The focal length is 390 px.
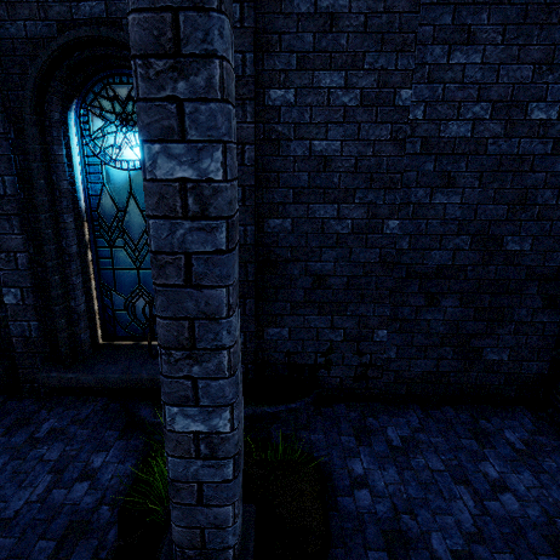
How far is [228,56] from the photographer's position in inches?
76.7

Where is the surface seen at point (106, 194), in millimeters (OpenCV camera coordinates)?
(-2369, -1163, 5149)

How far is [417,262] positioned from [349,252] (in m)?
0.89

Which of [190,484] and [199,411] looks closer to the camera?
[199,411]

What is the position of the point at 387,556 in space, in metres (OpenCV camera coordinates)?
(0.95, 2.46, 3.54)

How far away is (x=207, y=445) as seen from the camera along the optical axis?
2.53 metres

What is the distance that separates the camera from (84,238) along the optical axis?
17.2ft

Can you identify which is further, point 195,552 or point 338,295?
point 338,295

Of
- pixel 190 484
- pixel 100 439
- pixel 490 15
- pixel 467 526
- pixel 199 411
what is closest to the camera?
pixel 199 411

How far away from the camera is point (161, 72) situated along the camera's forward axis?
1866mm

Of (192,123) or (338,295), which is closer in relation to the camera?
(192,123)

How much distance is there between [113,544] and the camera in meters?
3.49

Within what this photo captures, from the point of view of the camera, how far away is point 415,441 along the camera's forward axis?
497cm

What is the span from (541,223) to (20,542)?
659 centimetres

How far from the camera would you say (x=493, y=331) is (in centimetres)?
539

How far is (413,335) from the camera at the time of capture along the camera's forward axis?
17.7ft

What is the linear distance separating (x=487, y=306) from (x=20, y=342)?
21.0 feet

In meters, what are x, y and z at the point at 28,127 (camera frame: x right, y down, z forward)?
(-2.87, -1.73, 4.26)

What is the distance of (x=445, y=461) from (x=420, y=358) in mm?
1327

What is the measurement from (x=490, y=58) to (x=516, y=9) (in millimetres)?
523

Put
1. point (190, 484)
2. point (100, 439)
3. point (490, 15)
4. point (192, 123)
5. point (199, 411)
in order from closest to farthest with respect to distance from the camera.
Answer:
point (192, 123)
point (199, 411)
point (190, 484)
point (490, 15)
point (100, 439)

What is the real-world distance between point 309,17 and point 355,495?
17.0 feet

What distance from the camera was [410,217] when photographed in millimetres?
4904
